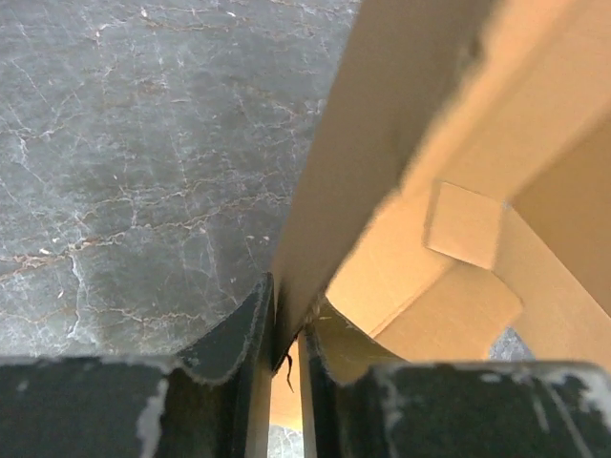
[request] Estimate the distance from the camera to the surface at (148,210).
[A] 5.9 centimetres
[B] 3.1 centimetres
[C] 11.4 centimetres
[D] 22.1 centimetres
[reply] [D] 22.1 centimetres
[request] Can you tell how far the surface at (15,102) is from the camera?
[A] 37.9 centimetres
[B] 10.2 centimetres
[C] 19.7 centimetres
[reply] [C] 19.7 centimetres
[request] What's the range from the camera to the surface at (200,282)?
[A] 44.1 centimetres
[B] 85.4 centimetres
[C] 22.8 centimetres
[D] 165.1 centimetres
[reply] [C] 22.8 centimetres
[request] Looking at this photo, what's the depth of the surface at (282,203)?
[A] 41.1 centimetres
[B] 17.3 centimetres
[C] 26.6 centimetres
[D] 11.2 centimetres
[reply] [C] 26.6 centimetres
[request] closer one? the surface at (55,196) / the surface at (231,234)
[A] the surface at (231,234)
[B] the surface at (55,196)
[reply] [B] the surface at (55,196)
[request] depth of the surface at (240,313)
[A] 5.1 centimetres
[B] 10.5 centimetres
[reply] [B] 10.5 centimetres
